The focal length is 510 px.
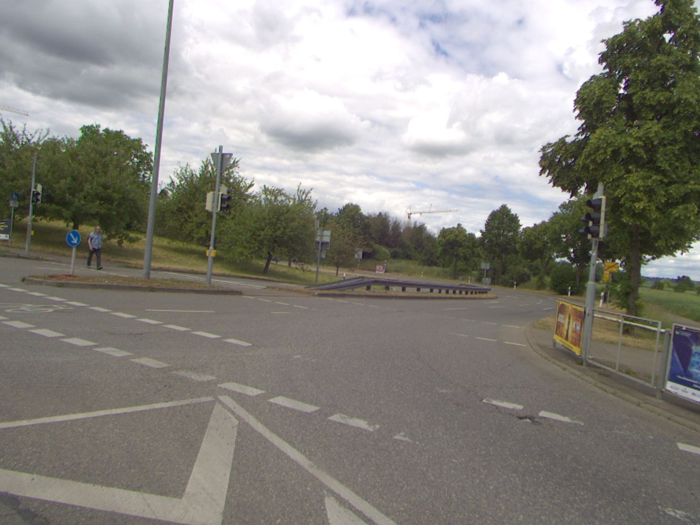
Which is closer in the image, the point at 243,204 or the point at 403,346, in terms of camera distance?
the point at 403,346

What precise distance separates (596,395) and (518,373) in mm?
1284

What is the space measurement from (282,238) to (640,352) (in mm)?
26591

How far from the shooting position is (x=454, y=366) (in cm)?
821

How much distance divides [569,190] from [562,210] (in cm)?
3953

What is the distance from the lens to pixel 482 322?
16.3m

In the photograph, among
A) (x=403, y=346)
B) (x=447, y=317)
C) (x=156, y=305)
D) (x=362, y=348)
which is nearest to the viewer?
(x=362, y=348)

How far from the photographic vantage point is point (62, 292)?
1212 cm

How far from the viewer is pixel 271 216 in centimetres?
3385

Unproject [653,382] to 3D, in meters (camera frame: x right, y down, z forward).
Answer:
(5.23, 1.99, 8.60)

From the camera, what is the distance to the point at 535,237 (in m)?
63.5

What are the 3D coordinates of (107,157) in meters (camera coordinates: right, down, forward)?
(-14.18, -5.92, 30.18)

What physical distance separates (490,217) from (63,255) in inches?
2415

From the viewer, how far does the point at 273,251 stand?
35598mm

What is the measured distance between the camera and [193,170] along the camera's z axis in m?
39.5

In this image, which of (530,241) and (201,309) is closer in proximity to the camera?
(201,309)

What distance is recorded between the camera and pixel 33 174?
89.6 ft

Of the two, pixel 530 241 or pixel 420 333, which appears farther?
pixel 530 241

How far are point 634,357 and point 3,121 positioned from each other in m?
37.6

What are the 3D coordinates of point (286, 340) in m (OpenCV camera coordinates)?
(-1.10, 1.32, 8.86)

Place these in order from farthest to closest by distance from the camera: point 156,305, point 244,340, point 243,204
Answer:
point 243,204 > point 156,305 > point 244,340

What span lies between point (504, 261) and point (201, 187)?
175 ft

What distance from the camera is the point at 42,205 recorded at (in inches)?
1114
